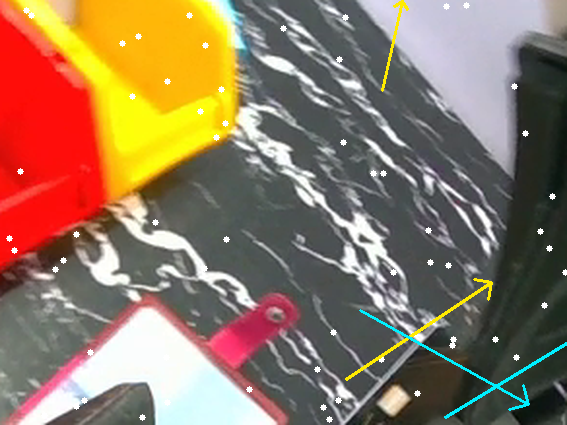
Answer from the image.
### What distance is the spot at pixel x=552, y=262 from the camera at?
Approx. 236 mm.

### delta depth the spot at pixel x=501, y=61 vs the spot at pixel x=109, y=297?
Approx. 322 mm.

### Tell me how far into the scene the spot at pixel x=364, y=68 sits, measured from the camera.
Approx. 695 mm.

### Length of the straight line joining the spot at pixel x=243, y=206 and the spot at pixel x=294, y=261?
Approx. 48 mm.

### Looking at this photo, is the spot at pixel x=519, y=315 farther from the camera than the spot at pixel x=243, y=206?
No.

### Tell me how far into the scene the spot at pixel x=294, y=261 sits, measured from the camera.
Approx. 502 mm.

